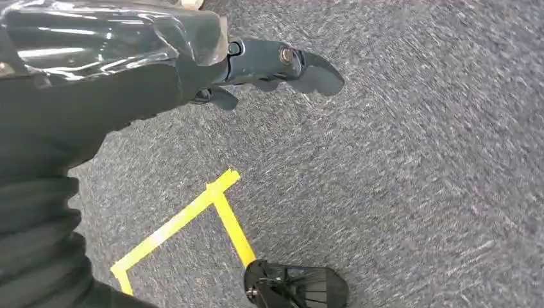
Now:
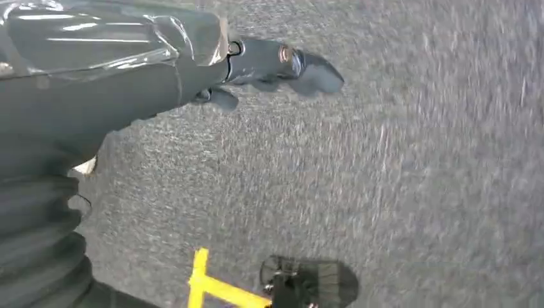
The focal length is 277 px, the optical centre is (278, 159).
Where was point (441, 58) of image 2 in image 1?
[447, 76]
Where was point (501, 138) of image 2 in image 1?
[506, 161]
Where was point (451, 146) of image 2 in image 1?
[454, 167]
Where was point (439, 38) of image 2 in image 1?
[446, 56]
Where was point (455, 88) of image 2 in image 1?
[461, 108]
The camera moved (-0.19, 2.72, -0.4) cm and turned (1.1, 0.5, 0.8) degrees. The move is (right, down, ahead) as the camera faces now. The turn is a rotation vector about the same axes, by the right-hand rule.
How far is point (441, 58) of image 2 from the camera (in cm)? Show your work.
In image 1: (447, 76)
Lens distortion: small
Corrected for the turn = (447, 76) rotated by (-1.1, -0.5, -0.8) degrees = (442, 80)
Shift in y = 80 - 58 = 22 px
Pixels from centre = 80 - 159 = -79 px
Depth = (focal length * move down - pixels from centre * move ahead) / shift = (277 * 2.72 - (-79) * (-0.4)) / 22 = (753.44 - 31.6) / 22 = 721.84 / 22 = 32.8 cm
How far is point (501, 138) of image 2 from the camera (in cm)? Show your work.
In image 1: (506, 161)
Lens distortion: small
Corrected for the turn = (506, 161) rotated by (-1.1, -0.5, -0.8) degrees = (502, 163)
Shift in y = 163 - 138 = 25 px
Pixels from centre = 163 - 159 = 4 px
Depth = (focal length * move down - pixels from centre * move ahead) / shift = (277 * 2.72 - 4 * (-0.4)) / 25 = (753.44 - (-1.6)) / 25 = 755.04 / 25 = 30.2 cm
